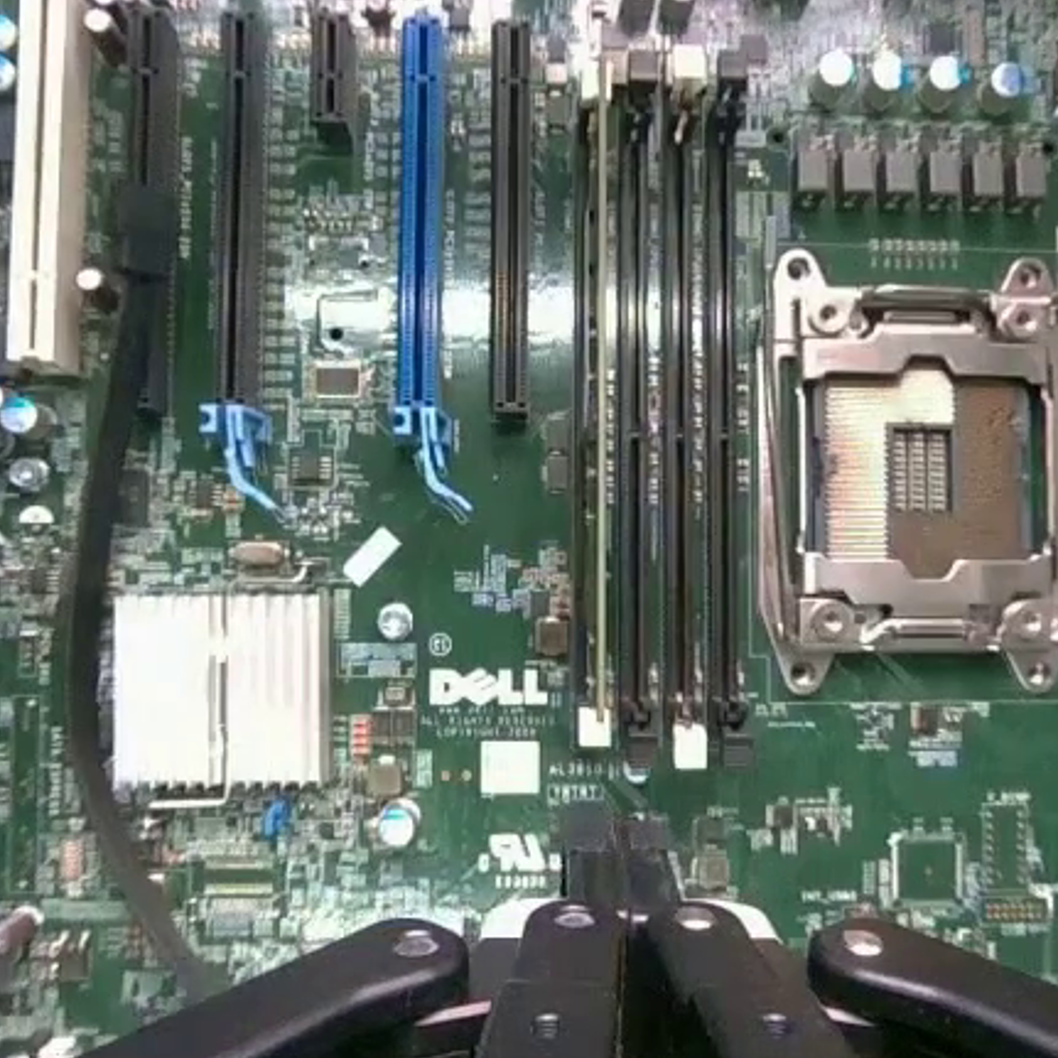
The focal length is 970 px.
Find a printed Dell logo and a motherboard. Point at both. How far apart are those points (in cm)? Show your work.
Printed Dell logo: at (479, 686), depth: about 21.9 cm
Motherboard: at (637, 440), depth: about 22.0 cm
Gap across the image: about 6.6 cm
Depth gap = 22.0 - 21.9 = 0.1 cm
Distance = sqrt(gap across the image^2 + depth gap^2) = sqrt(6.6^2 + 0.1^2) = 6.6 cm
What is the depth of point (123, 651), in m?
0.208
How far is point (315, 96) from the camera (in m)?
0.216
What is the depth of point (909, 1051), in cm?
9.7
